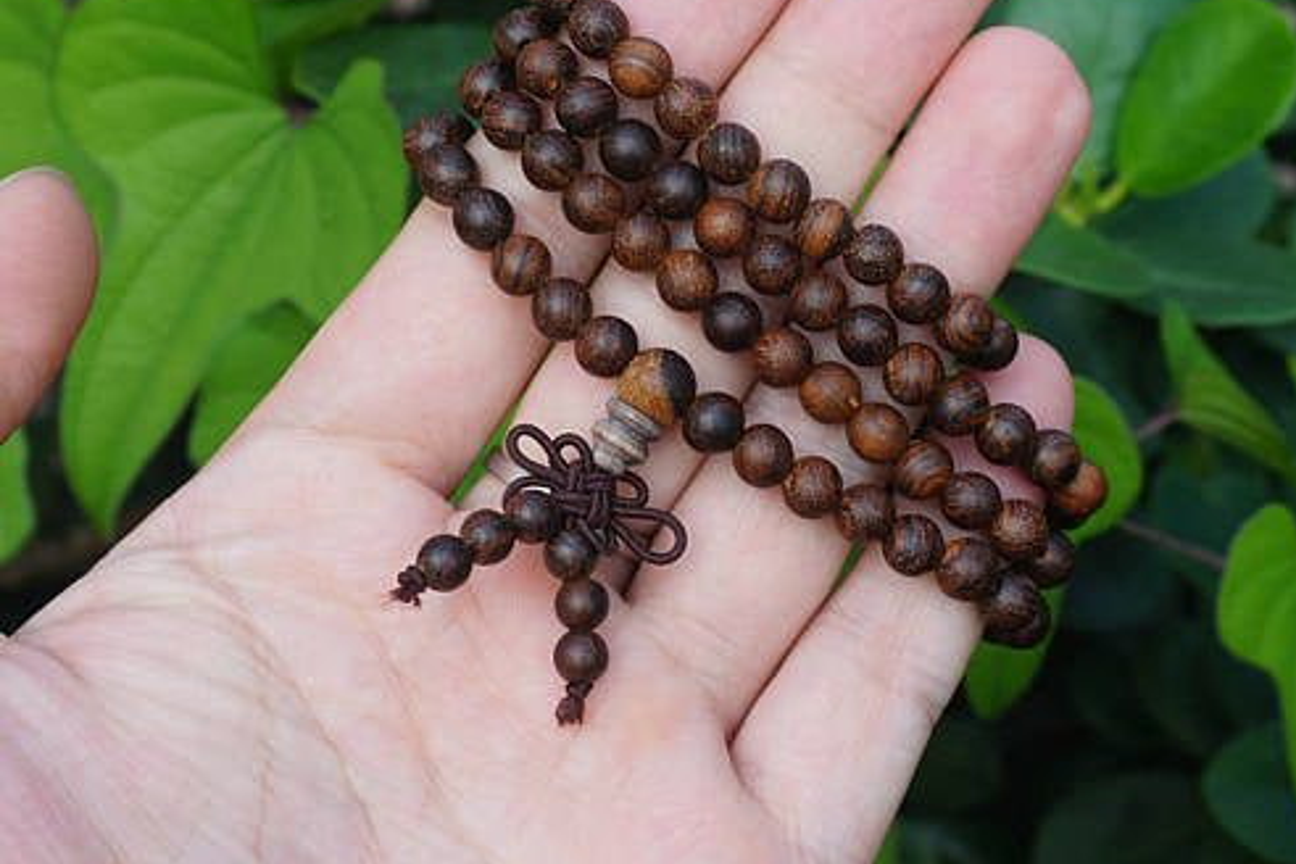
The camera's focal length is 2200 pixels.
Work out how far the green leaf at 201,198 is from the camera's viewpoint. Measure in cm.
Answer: 26.9 cm
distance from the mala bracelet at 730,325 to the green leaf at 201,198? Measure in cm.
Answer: 6.7 cm
